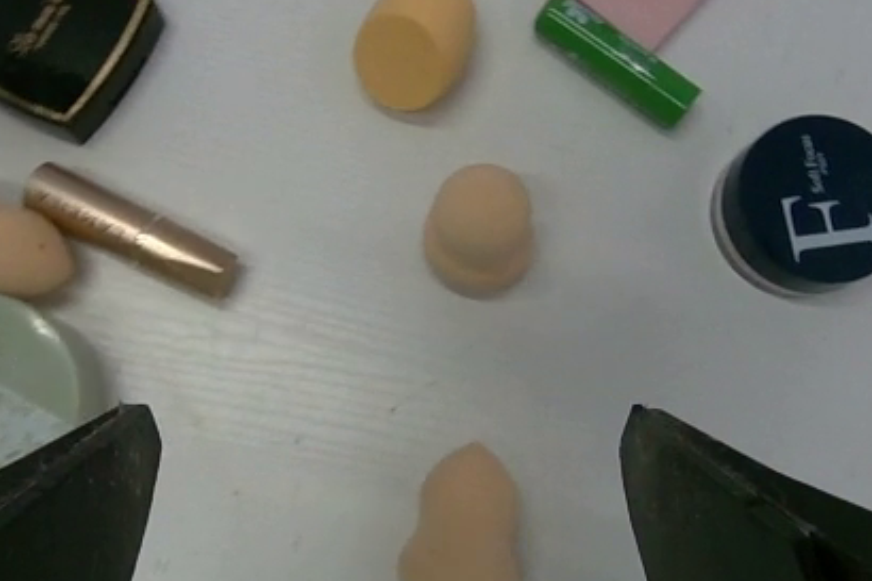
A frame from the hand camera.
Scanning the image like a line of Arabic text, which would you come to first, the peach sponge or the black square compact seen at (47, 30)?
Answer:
The peach sponge.
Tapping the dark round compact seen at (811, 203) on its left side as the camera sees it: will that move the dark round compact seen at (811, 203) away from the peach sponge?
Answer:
Yes.
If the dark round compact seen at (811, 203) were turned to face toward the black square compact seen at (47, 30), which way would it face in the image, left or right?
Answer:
Left.
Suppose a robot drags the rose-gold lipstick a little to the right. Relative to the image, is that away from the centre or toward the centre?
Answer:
Toward the centre.
